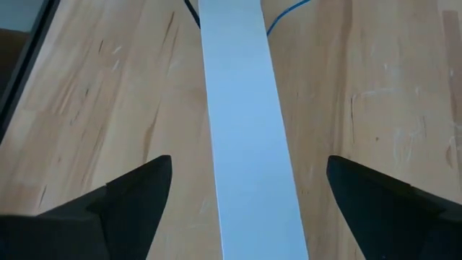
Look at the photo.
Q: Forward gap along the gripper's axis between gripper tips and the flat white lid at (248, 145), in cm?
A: 4.2 cm.
